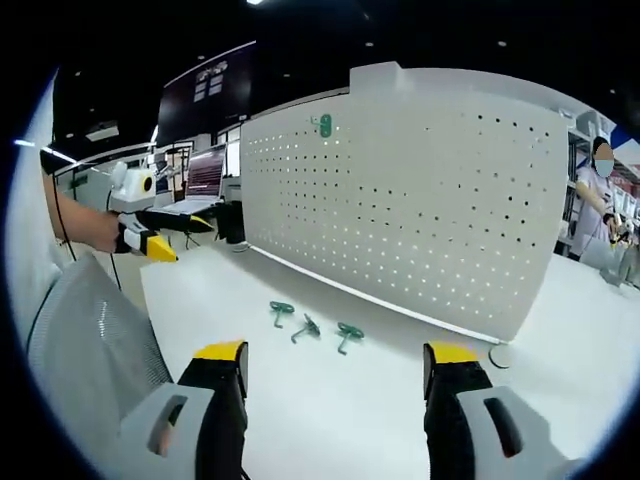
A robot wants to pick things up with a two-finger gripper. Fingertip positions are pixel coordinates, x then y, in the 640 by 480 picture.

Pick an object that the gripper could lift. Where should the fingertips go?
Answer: [[325, 328], [374, 342]]

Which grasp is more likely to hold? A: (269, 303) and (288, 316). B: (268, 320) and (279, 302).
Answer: B

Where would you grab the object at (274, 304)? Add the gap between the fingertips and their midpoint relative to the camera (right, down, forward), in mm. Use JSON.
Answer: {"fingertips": [[263, 309], [300, 313]], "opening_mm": 68, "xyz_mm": [-86, 113, 349]}

